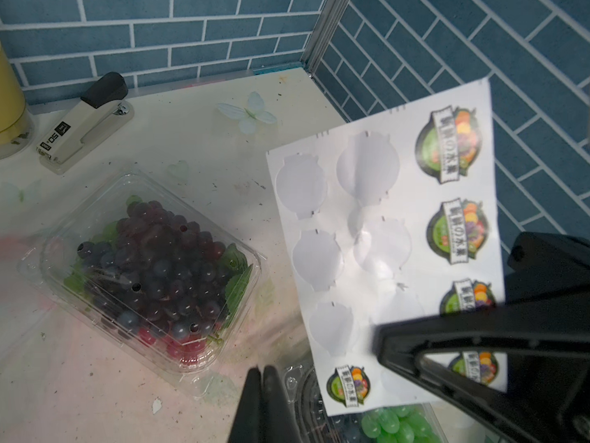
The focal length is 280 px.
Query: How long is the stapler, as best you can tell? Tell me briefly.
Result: Approximately 14 cm.
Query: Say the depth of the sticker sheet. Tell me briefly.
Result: It's roughly 11 cm from the lens.
